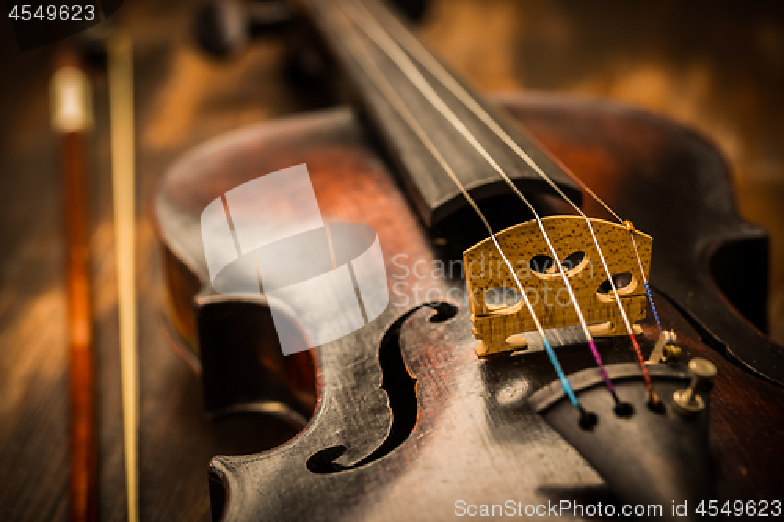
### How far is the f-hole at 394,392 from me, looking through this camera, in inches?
7 inches from the camera.

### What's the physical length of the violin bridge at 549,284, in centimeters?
I make the violin bridge at 549,284 about 4 centimeters.

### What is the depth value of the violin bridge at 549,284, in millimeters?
It's about 176 millimeters away.

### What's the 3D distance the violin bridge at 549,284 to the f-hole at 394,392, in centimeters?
I'd say 4 centimeters.

